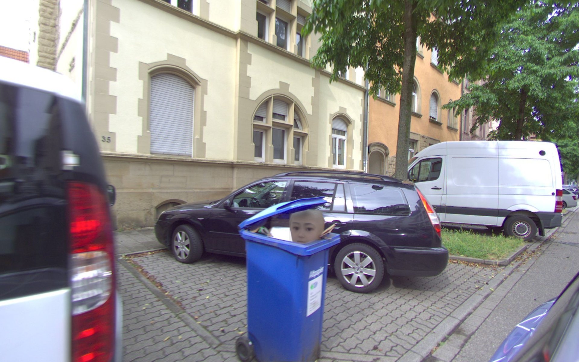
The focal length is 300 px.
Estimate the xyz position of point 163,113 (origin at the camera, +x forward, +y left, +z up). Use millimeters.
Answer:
(7752, 3155, 1602)

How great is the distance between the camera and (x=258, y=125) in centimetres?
947

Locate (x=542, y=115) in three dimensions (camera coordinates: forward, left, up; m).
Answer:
(17.21, -14.80, 3.41)

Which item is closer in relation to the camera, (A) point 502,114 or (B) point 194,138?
(B) point 194,138

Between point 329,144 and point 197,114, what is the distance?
5761mm

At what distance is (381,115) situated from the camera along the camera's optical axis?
15.0 metres

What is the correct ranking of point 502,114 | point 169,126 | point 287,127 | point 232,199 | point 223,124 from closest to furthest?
1. point 232,199
2. point 169,126
3. point 223,124
4. point 287,127
5. point 502,114

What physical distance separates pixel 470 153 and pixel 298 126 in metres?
5.47

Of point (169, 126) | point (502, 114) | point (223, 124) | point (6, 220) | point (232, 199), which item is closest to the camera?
point (6, 220)

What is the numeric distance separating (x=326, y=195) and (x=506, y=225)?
8068 millimetres

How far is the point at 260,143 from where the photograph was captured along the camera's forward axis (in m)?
9.84

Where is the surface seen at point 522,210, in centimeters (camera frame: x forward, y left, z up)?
(816, -646, -86)

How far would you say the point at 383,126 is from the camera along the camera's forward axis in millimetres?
15061

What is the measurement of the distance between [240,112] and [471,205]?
699cm

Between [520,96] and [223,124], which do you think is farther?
[520,96]

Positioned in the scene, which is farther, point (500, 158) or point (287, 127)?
point (287, 127)

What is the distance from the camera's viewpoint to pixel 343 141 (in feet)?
44.2

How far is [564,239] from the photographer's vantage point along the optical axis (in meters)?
8.49

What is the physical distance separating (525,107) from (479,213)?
1514 centimetres

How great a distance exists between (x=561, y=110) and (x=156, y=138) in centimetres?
2084

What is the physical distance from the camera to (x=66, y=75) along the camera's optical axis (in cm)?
106

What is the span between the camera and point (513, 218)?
8.00m

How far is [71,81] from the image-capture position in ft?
3.40
